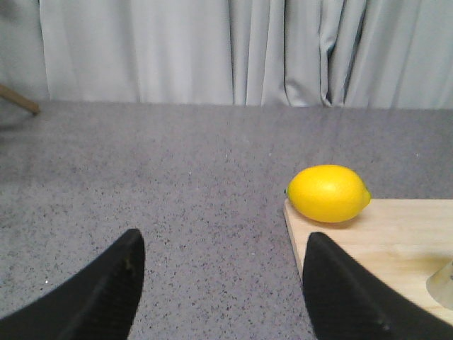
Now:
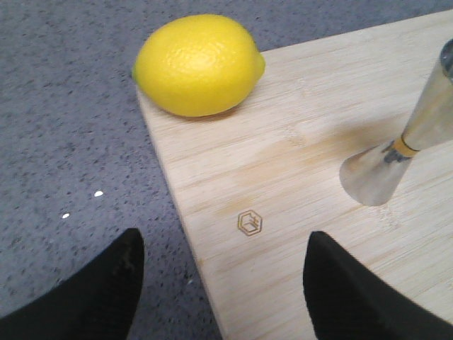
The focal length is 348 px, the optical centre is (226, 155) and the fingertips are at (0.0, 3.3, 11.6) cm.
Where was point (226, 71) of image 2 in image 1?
[343, 193]
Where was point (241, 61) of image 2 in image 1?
[354, 189]
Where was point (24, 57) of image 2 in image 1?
[223, 179]
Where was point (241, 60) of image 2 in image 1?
[354, 189]
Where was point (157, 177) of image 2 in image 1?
[289, 255]
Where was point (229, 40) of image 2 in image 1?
[347, 177]
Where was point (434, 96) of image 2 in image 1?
out of view
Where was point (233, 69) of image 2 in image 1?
[348, 192]
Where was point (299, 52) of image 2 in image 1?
[401, 203]
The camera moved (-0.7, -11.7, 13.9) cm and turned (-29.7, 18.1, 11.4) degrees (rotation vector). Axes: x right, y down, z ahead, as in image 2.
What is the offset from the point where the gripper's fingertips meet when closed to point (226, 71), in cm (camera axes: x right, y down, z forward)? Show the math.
In image 1: (343, 193)
Lens distortion: small
With the camera's turn undone = (343, 193) rotated by (29.7, -18.1, -11.4) degrees = (219, -8)
Shift in y = -8 - 71 = -79 px
Pixels from centre = -8 - 155 = -163 px
Depth = (focal length * move down - pixels from centre * move ahead) / shift = (348 * (-11.7) - (-163) * 13.9) / (-79) = (-4071.6 - (-2265.7)) / (-79) = -1805.9 / (-79) = 22.9 cm
Right of the camera = (x - centre x) * depth / focal length = (226 - 226) * 22.9 / 348 = 0.0 cm
Down from the camera = (y - centre y) * depth / focal length = (71 - 155) * 22.9 / 348 = -5.5 cm
From the fingertips = (right, down, depth) - fingertips = (0.0, -5.5, 22.9) - (0.0, 3.3, 11.6) = (0.0, -8.8, 11.3) cm
Would the fingertips close on that exact spot? no
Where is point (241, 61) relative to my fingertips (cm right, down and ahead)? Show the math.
In image 1: (354, 189)
Lens distortion: small
With the camera's turn undone = (354, 189) rotated by (29.7, -18.1, -11.4) degrees = (229, -14)
Shift in y = -14 - 61 = -75 px
Pixels from centre = -14 - 155 = -169 px
Depth = (focal length * move down - pixels from centre * move ahead) / shift = (348 * (-11.7) - (-169) * 13.9) / (-75) = (-4071.6 - (-2349.1)) / (-75) = -1722.5 / (-75) = 23.0 cm
Right of the camera = (x - centre x) * depth / focal length = (241 - 226) * 23.0 / 348 = 1.0 cm
Down from the camera = (y - centre y) * depth / focal length = (61 - 155) * 23.0 / 348 = -6.2 cm
From the fingertips = (right, down, depth) - fingertips = (1.0, -6.2, 23.0) - (0.0, 3.3, 11.6) = (1.0, -9.5, 11.4) cm
Would the fingertips close on that exact spot? no
